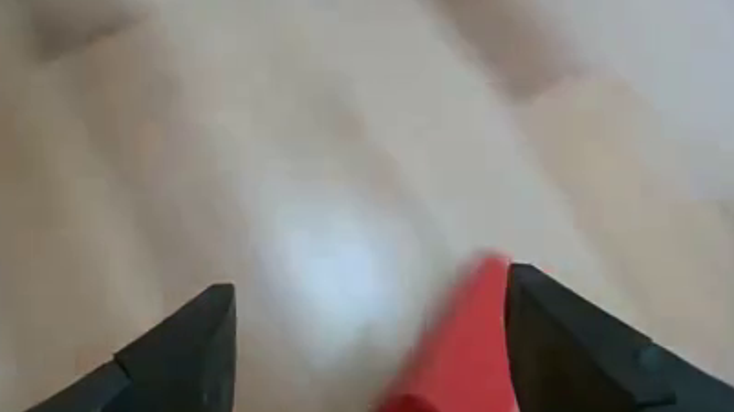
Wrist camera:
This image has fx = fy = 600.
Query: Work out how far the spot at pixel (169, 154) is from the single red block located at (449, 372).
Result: 4.1 inches.
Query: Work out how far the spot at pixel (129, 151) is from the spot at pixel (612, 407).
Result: 6.0 inches.
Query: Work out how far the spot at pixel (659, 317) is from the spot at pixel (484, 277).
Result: 2.3 inches.
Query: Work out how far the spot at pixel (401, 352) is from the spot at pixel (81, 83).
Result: 5.1 inches.
